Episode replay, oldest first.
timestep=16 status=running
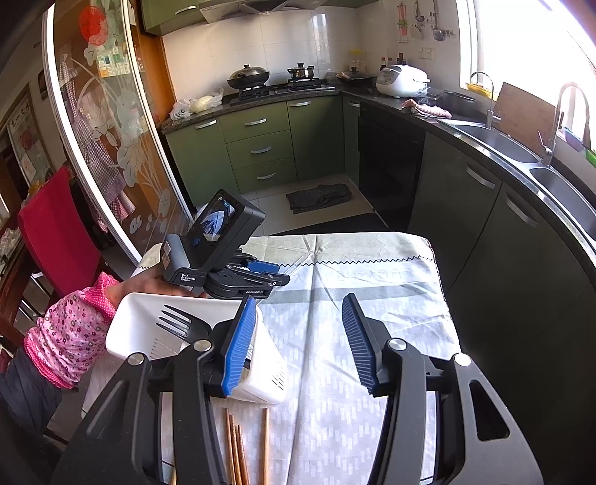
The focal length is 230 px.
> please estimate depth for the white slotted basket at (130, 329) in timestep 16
0.17m
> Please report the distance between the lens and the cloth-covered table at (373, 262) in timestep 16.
0.36m
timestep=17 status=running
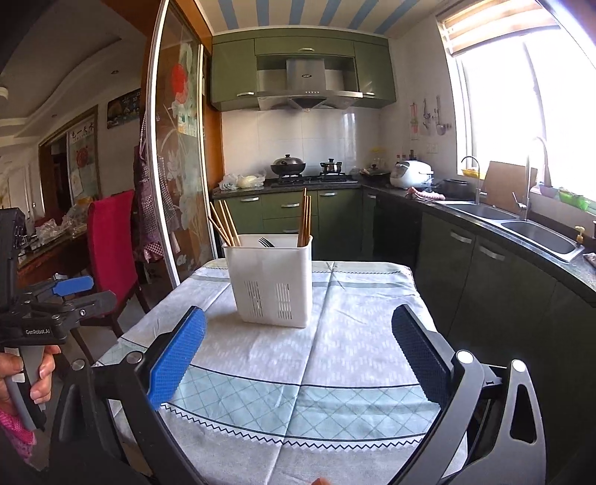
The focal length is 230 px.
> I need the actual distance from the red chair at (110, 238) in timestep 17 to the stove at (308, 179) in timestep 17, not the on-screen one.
1.61m
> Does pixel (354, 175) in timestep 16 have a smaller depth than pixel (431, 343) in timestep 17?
no
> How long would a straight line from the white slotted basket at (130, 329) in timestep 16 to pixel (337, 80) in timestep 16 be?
2.00m
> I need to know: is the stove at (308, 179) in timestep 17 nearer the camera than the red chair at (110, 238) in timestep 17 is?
no
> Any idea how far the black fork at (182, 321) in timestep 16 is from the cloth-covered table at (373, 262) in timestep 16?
0.30m
